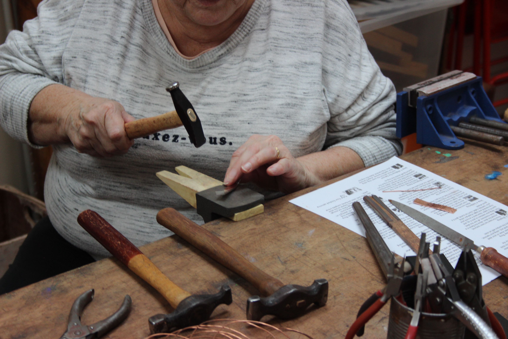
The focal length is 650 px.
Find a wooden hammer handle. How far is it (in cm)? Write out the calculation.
Position in the image: (218, 250)
Endpoints: (159, 211), (277, 289)
Span in pixels = √((277 − 159)² + (289 − 211)²) = 141 px
True span ≈ 19.0 cm
Distance from the camera = focal length × true span / span in pixels = 650 × 19.0 / 141 = 87.6 cm
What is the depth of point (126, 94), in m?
1.19
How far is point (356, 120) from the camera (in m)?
1.26
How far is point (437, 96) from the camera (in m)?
1.22
